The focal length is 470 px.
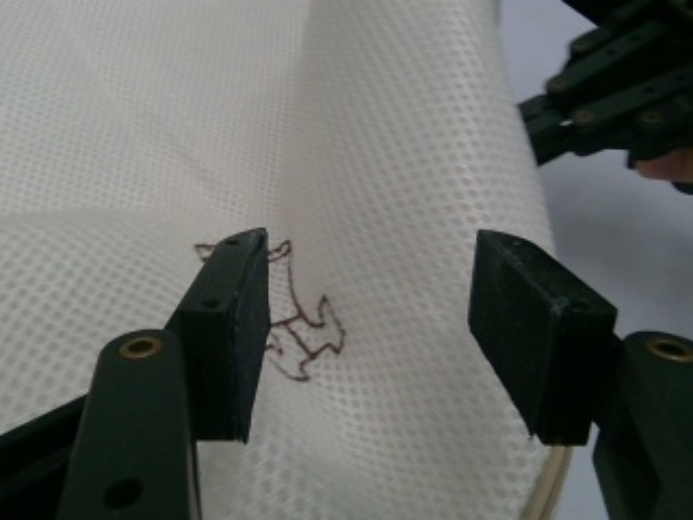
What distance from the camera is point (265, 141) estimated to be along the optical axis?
25.7 centimetres

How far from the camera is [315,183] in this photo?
21.1 cm

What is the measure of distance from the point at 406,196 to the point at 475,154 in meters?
0.028

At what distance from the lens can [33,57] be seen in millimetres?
245

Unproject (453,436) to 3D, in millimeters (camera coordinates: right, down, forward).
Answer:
(34, 56, 149)

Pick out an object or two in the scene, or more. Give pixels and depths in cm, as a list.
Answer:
- brown stitched logo [299,326]: 20.4 cm

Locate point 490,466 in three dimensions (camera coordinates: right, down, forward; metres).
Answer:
(0.041, 0.058, 0.134)

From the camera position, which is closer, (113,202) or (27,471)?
(27,471)

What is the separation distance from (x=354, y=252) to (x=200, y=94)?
145 millimetres

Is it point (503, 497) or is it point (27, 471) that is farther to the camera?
point (503, 497)

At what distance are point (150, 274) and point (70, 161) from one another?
85mm

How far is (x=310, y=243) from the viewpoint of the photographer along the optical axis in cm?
20.9

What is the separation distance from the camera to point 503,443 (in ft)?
0.439

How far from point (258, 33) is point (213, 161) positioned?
0.372ft

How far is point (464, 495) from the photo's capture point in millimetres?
137

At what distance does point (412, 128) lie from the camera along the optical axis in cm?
17.6

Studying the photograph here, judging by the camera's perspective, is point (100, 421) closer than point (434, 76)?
Yes

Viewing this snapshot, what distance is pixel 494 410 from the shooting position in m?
0.139
